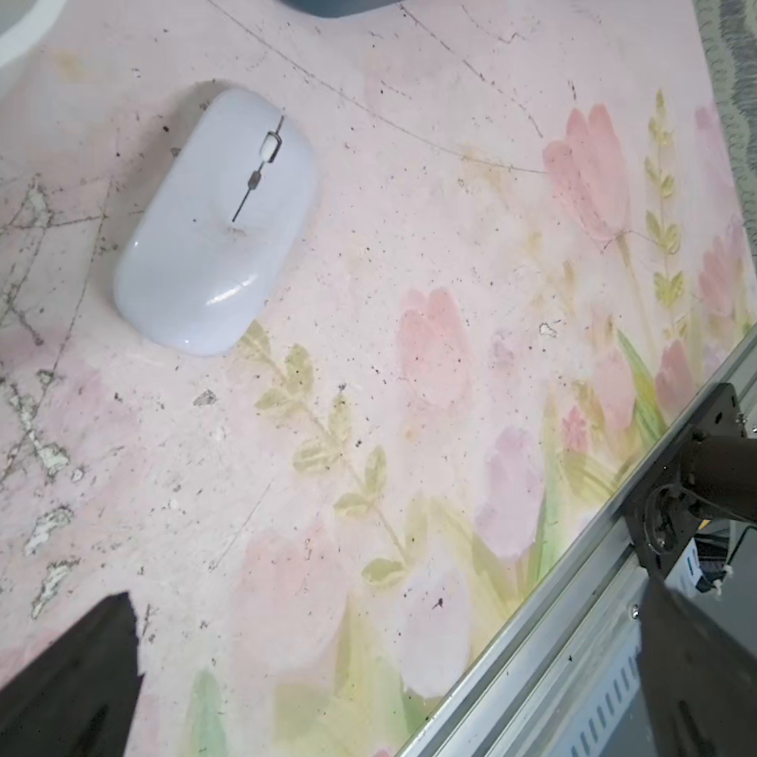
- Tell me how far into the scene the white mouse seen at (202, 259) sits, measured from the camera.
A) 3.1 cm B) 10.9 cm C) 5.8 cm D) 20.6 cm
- D
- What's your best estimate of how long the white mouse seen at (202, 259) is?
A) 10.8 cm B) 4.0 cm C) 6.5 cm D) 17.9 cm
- A
